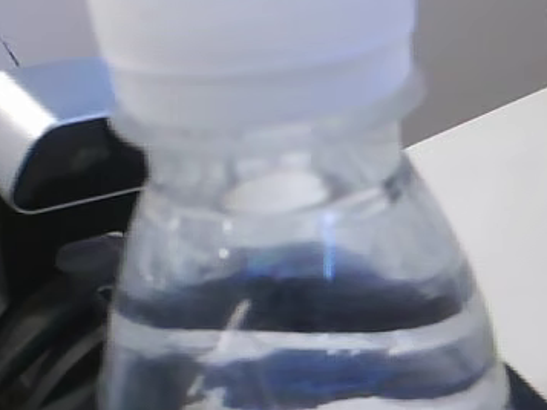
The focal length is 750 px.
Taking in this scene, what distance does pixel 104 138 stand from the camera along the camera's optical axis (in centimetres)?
24.4

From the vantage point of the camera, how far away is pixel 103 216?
10.48 inches

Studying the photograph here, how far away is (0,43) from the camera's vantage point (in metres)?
1.073

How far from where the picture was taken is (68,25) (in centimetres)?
108.1

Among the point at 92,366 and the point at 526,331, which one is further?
the point at 526,331

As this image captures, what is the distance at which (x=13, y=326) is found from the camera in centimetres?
26.5

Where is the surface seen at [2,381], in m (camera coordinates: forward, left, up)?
(0.252, 0.089, -0.058)

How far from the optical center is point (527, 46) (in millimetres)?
1240

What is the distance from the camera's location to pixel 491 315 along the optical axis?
0.553 metres

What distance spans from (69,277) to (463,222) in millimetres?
461

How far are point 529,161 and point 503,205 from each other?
70 millimetres

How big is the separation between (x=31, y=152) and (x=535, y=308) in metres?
0.416

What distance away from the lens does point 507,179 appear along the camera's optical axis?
69.2cm

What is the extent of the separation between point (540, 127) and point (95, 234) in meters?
0.586

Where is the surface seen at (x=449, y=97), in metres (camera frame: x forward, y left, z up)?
(1.248, -0.295, 0.181)

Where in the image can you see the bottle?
(298, 346)
